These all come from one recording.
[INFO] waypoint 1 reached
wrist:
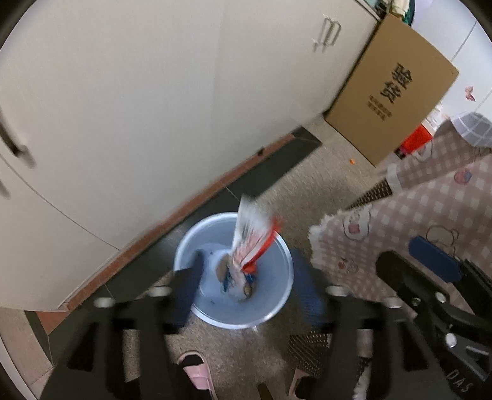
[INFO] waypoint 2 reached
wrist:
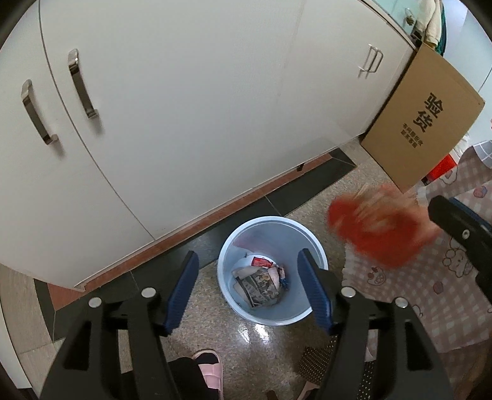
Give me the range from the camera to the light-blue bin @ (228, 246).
Around 40.0 cm.

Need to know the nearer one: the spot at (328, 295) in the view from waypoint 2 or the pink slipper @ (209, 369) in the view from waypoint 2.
The spot at (328, 295) in the view from waypoint 2.

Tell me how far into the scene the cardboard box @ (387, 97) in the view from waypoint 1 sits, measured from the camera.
Around 69.3 cm.

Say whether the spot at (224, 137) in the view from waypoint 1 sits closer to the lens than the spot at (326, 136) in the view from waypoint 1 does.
Yes.

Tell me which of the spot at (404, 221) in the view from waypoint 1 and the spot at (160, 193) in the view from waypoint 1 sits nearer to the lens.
The spot at (404, 221) in the view from waypoint 1.

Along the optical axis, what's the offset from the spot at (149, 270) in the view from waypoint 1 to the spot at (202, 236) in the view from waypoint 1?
Around -13.0 cm.

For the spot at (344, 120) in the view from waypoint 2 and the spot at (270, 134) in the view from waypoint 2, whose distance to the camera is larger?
The spot at (344, 120) in the view from waypoint 2.

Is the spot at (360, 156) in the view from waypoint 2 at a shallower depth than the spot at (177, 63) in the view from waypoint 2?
No.

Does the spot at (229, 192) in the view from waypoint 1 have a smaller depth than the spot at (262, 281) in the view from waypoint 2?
No.

